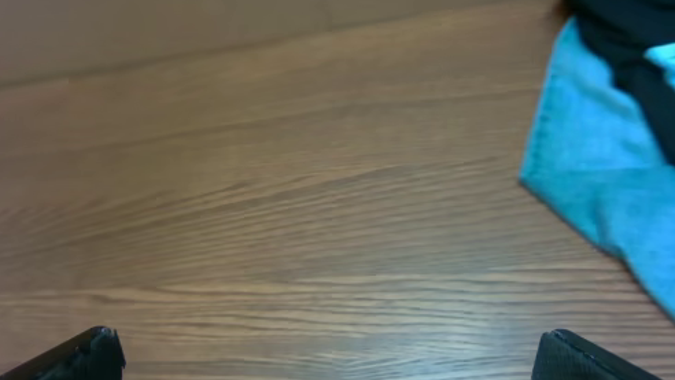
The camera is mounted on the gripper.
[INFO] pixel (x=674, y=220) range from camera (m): 0.356
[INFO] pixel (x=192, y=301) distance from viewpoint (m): 0.426
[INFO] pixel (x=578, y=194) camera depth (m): 0.387
